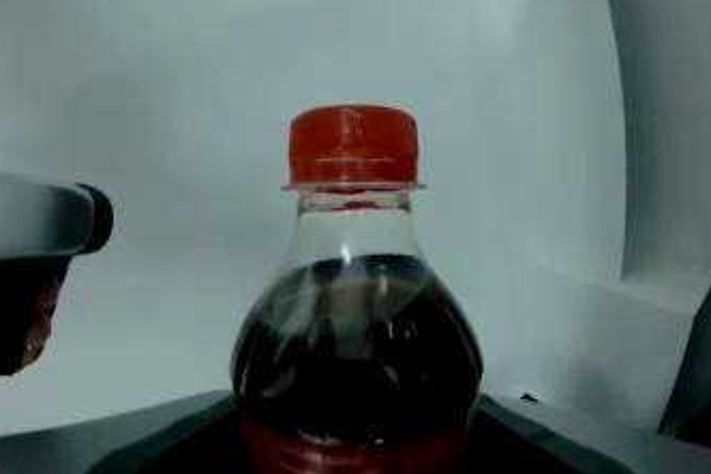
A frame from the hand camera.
(1) Tell me the actual length of the red cap at column 352, row 144. In centimeters, please. Answer in JSON.
Solution: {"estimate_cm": 3}
(2) Find the distance between the red cap at column 352, row 144 and the camera. In centimeters, please. Answer in JSON.
Solution: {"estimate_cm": 6}
